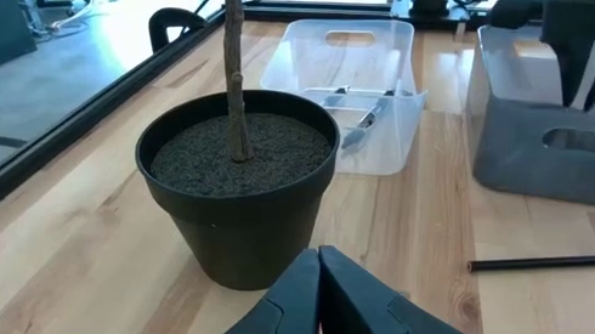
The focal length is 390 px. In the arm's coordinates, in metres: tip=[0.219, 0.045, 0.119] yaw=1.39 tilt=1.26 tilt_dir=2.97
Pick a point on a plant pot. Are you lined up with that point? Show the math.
Plant pot: at (239, 181)
Where the gripper would land if lowered vertically: below the picture
Offset right in the picture: about -0.035 m
Offset up in the picture: about 0.112 m
Picture right, in the arm's axes = (cos(yaw), sin(yaw)) = (cos(1.39), sin(1.39)) = (0.180, 0.984)
Picture up, in the arm's axes = (-sin(yaw), cos(yaw)) = (-0.984, 0.180)
Move = offset right * picture right + offset up * picture up = -0.035 * (0.180, 0.984) + 0.112 * (-0.984, 0.180) = (-0.117, -0.014) m
New position = tip + move = (0.219, 0.045) + (-0.117, -0.014) = (0.102, 0.031) m
Distance to move = sqrt((-0.117)^2 + (-0.014)^2) = 0.118 m
Lined up (within 0.02 m)? 0.118 >= 0.02, so no
